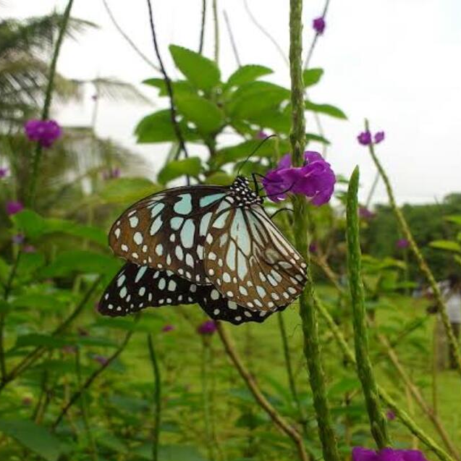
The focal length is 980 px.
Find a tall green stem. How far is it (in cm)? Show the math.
Location: (362, 320)
Opposite edges: (355, 166), (379, 446)
Size in the image = √((379 - 355)² + (446 - 166)²) = 281 px
Real size ≈ 8.5 cm
Distance = focal length × real size / size in the image = 980 × 8.5 / 281 = 29.6 cm
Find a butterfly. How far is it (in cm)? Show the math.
Location: (204, 255)
Opposite edges: (111, 247), (304, 260)
Size in the image = √((304 - 111)² + (260 - 247)²) = 193 px
Real size ≈ 7.8 cm
Distance = focal length × real size / size in the image = 980 × 7.8 / 193 = 39.6 cm
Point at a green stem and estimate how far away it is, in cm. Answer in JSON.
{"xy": [440, 310], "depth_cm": 39.1}
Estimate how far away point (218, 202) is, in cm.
41.5
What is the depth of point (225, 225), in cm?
40.6
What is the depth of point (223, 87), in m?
0.541
